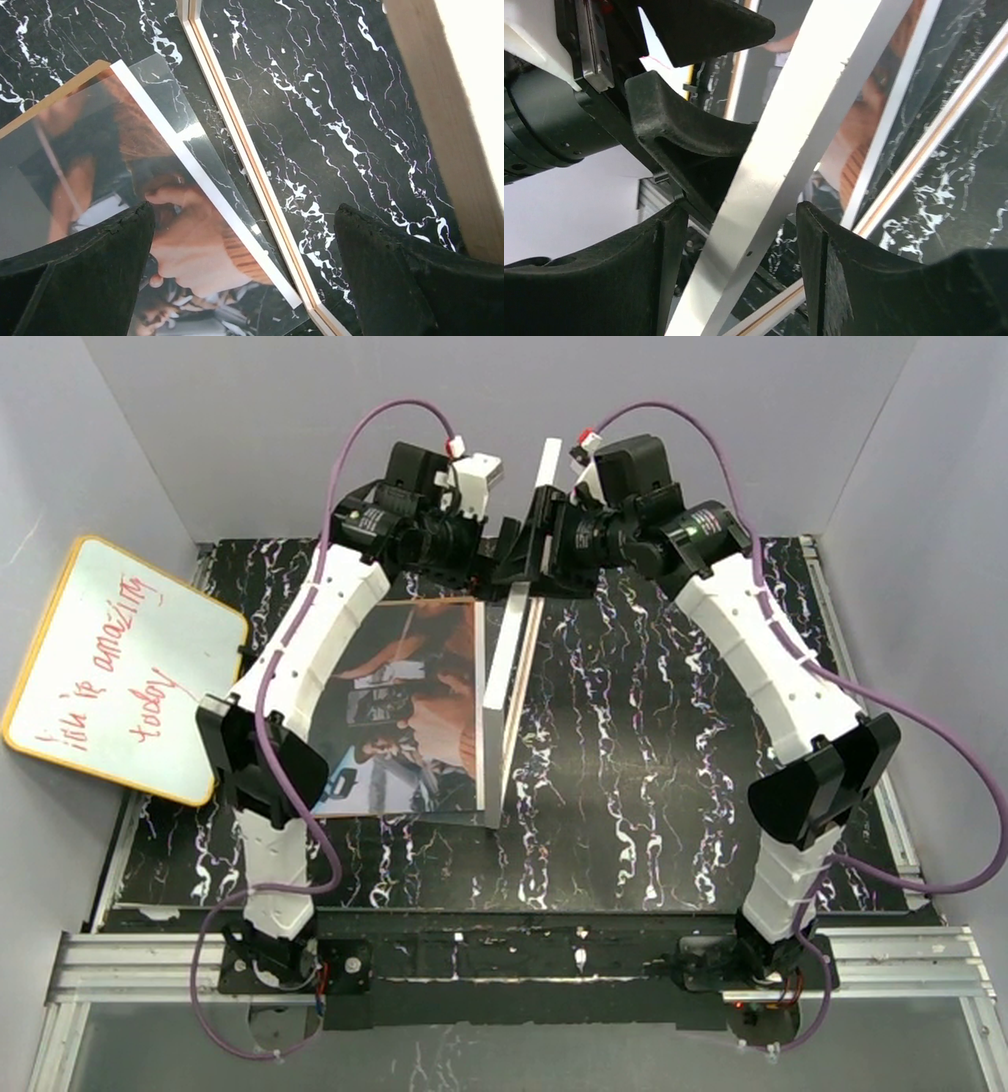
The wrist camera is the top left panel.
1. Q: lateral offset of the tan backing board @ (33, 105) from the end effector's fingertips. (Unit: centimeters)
left by 24.7
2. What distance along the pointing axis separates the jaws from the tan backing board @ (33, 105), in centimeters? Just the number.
19.9
